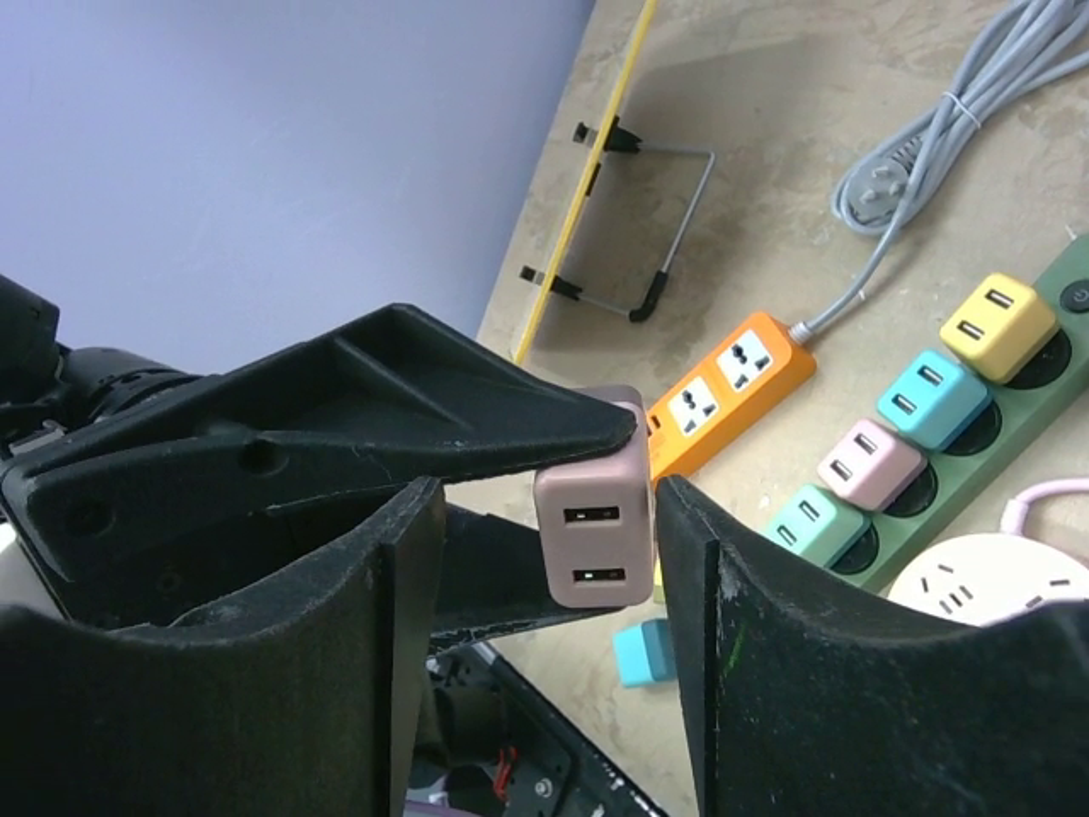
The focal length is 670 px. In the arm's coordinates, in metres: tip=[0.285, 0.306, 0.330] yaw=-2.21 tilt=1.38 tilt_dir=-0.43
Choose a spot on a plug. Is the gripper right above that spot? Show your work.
Plug: pixel (1004, 324)
Where the gripper would land: (550, 488)
Offset right in the image ≈ 0.055 m
Offset up in the image ≈ 0.113 m
Image right, in the arm's axes = (cos(yaw), sin(yaw)) = (cos(-2.21), sin(-2.21)) = (-0.597, -0.803)
Image up, in the arm's axes = (-sin(yaw), cos(yaw)) = (0.803, -0.597)
Move = offset right · image right + offset up · image up = 0.055 · (-0.597, -0.803) + 0.113 · (0.803, -0.597) = (0.058, -0.112) m
Goal = tip + move = (0.285, 0.306) + (0.058, -0.112) = (0.343, 0.194) m
Distance to move = √(0.058² + (-0.112)²) = 0.126 m
Lined up (within 0.02 m)? 0.126 ≥ 0.02, so no
